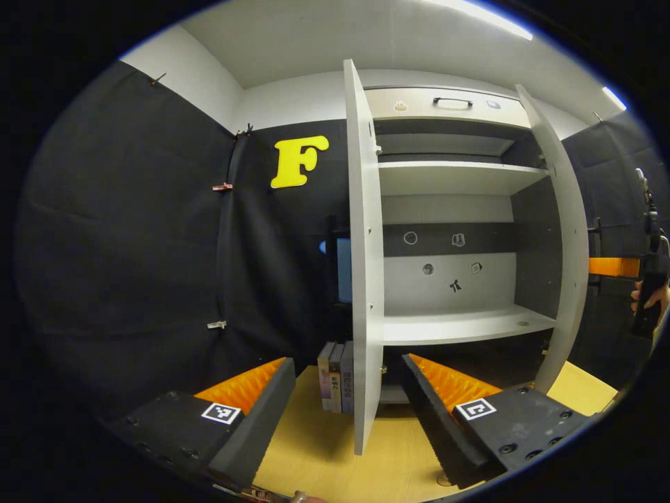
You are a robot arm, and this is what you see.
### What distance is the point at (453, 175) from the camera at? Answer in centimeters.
Approx. 50.8 centimeters

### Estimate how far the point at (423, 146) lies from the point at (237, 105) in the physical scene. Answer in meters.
Approx. 1.372 meters

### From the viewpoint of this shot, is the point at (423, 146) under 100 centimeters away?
Yep

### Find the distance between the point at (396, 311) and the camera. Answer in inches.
Approx. 27.9 inches

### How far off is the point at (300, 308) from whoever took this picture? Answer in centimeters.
Approx. 88.5 centimeters

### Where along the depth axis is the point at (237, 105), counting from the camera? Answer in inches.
Approx. 45.5 inches

